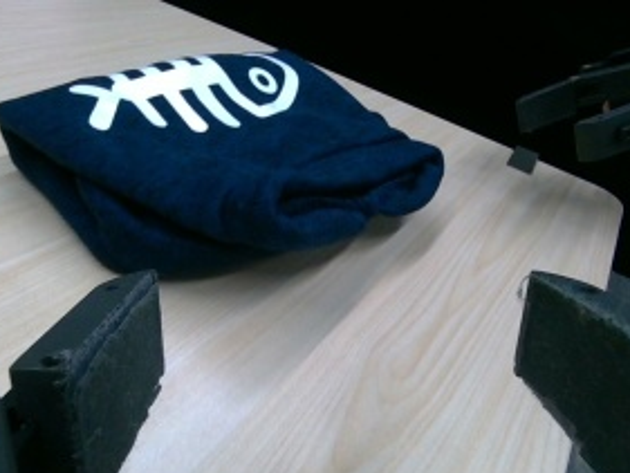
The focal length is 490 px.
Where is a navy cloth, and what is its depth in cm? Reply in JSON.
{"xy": [209, 162], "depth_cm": 21.5}
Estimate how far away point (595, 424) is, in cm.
7.7
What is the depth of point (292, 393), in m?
0.185
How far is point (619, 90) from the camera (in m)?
0.325
